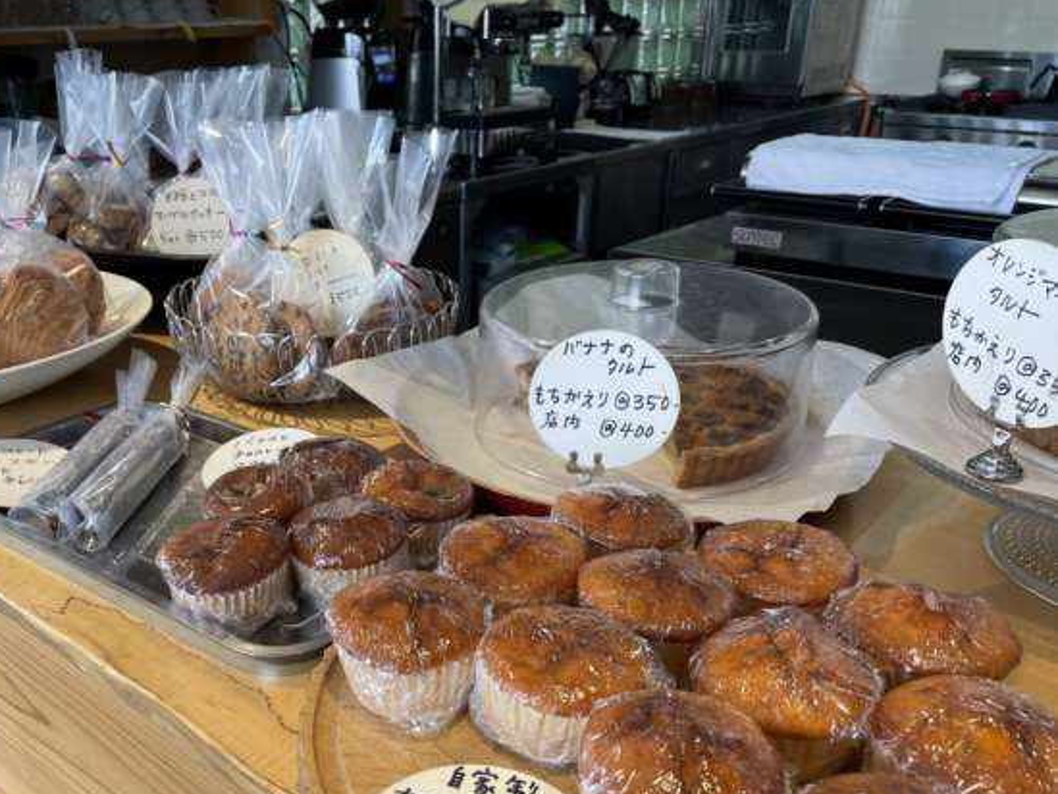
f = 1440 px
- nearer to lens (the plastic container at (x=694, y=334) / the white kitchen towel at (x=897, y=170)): The plastic container.
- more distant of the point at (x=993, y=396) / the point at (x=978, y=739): The point at (x=993, y=396).
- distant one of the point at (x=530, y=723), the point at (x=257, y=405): The point at (x=257, y=405).
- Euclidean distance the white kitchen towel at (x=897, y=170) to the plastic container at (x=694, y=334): 874 millimeters.
